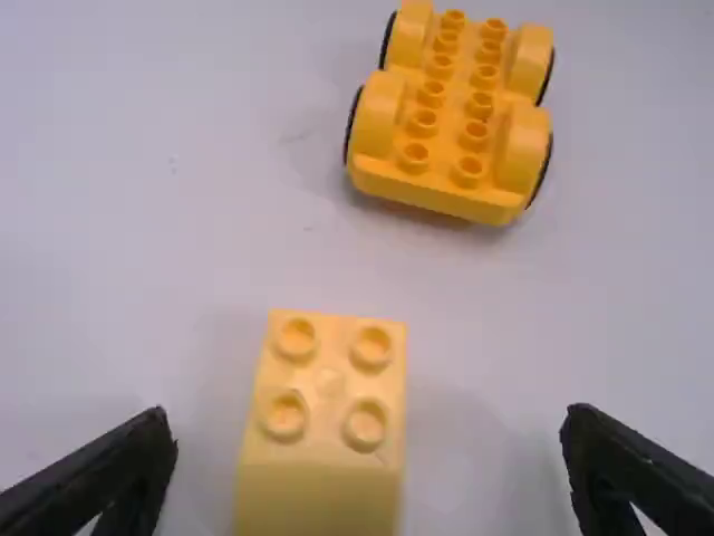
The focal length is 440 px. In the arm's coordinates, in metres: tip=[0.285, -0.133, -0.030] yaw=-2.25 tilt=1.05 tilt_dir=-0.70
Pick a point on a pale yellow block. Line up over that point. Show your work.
Pale yellow block: at (320, 468)
Going straight down, the gripper lands at: (368, 430)
Offset right in the picture: about -0.009 m
Offset up in the picture: about -0.010 m
Picture right, in the arm's axes = (cos(yaw), sin(yaw)) = (cos(-2.25), sin(-2.25)) = (-0.628, -0.778)
Picture up, in the arm's axes = (-sin(yaw), cos(yaw)) = (0.778, -0.628)
Move = offset right * picture right + offset up * picture up = -0.009 * (-0.628, -0.778) + (-0.010) * (0.778, -0.628) = (-0.002, 0.013) m
Goal = tip + move = (0.285, -0.133) + (-0.002, 0.013) = (0.283, -0.120) m
Distance to move = sqrt((-0.002)^2 + 0.013^2) = 0.013 m
Lined up to begin with (within 0.02 m)? 0.013 < 0.02, so yes
